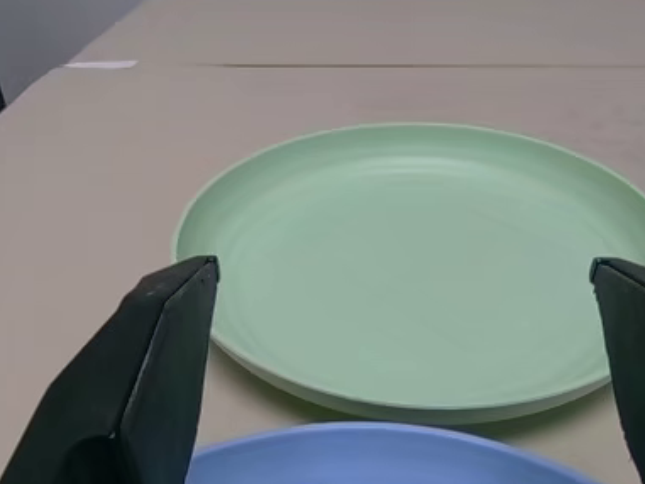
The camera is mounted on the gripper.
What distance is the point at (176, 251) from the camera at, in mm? 245mm
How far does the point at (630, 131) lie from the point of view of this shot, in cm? 37.5cm
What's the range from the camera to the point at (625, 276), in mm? 106mm
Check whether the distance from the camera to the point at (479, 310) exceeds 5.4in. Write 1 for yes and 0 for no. 1
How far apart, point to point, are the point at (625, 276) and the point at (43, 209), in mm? 285mm
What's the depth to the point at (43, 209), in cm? 32.3cm
